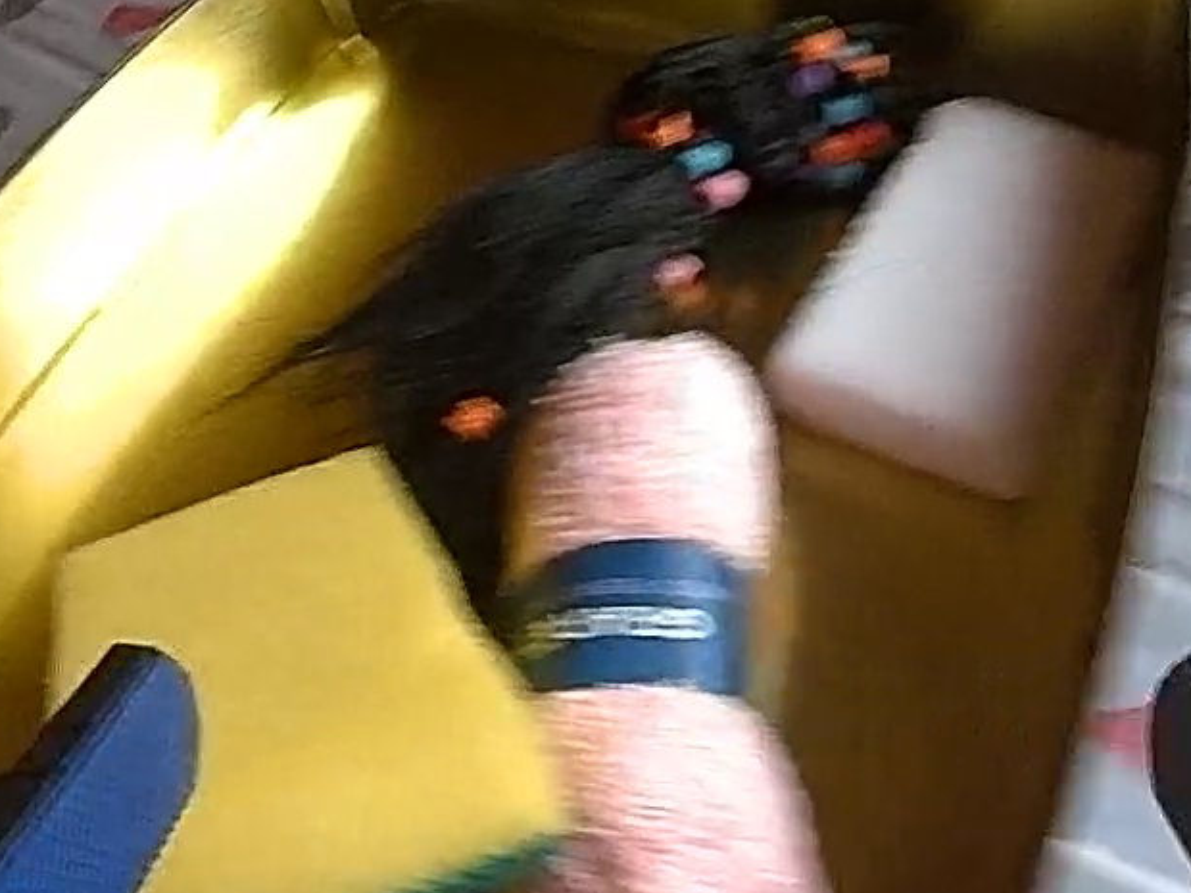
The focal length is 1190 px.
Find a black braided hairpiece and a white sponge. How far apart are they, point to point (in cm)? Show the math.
Black braided hairpiece: at (544, 279), depth ≈ 23.7 cm
White sponge: at (971, 294), depth ≈ 23.8 cm
Gap in the image plane ≈ 8.7 cm
Depth gap = 23.8 − 23.7 = 0.1 cm
Straight-line distance = √(gap in the image plane² + depth gap²) = √(8.7² + 0.1²) = 8.7 cm
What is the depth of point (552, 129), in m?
0.326
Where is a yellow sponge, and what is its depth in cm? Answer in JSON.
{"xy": [294, 663], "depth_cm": 17.1}
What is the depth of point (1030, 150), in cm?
26.4
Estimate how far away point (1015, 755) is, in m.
0.193
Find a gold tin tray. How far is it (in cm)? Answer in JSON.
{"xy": [66, 315], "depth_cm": 29.6}
